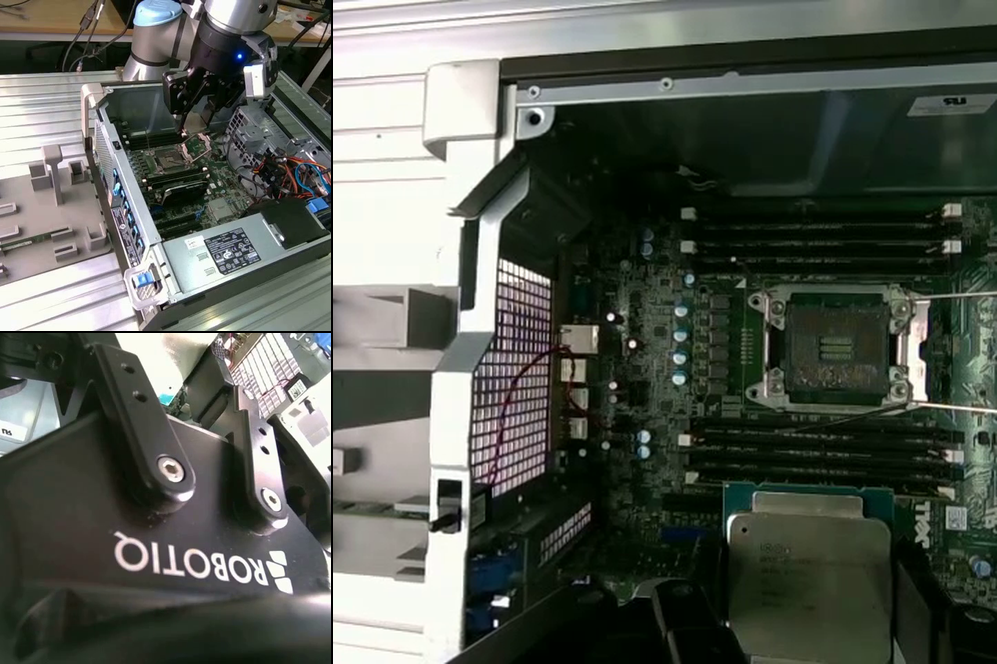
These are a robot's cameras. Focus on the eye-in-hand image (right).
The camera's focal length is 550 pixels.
how far is point (445, 510) from point (507, 198) in real life
Reply in plain English. From point (507, 198) to point (445, 510) it is 10.6 centimetres.
how far is point (365, 569) from point (623, 274) in real life
Reply in plain English. From point (623, 274) to point (365, 569) it is 22.6 centimetres.
how far is point (816, 90) from point (524, 333) in real life
Reply in plain English. From point (524, 333) to point (816, 90) it is 14.5 centimetres.
Which one is more in the foreground, point (445, 510) or point (524, 333)? Reply in plain English. In the depth comparison of point (445, 510) and point (524, 333), the closer one is point (445, 510).
depth of point (365, 569) relative to point (527, 125), how much more
Reply in plain English. Point (365, 569) sits deeper in the scene than point (527, 125), by 12.9 centimetres.
From the camera's point of view, which is nearer: point (623, 274) or point (816, 90)? Reply in plain English. The nearer to the camera, of point (623, 274) and point (816, 90), is point (816, 90).
Range to point (507, 198)? Reply in plain English. The estimated depth of point (507, 198) from the camera is 19.1 centimetres.
